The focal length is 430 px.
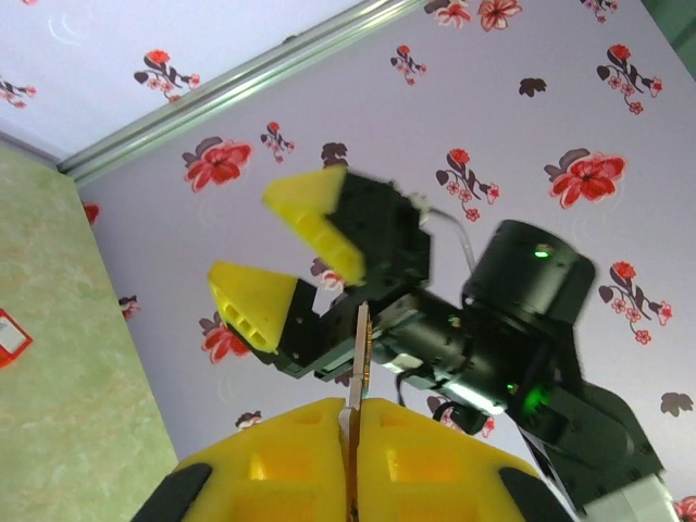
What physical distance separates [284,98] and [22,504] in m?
0.611

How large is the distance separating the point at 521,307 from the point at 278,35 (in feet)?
1.949

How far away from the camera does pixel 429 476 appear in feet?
0.234

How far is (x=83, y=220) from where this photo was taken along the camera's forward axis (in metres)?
0.654

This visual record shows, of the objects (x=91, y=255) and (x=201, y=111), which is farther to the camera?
(x=201, y=111)

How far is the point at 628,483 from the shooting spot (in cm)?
24.5

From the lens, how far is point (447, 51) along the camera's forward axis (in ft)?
2.255

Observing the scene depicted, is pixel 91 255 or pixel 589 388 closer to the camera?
pixel 589 388

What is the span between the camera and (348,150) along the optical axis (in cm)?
68.3

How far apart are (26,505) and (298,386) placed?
0.341m

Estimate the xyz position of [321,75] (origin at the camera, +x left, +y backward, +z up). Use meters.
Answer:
(0.044, -0.702, 0.305)

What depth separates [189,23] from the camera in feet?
1.866

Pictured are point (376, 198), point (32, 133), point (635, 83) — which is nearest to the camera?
point (376, 198)

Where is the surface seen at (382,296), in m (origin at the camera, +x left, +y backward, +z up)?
(-0.018, -0.228, -0.019)

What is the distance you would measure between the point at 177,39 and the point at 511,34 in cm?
51.0

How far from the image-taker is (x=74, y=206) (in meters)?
0.646

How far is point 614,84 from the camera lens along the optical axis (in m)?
0.655

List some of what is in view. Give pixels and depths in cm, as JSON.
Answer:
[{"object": "thin metal key", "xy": [359, 360], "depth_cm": 9.9}]
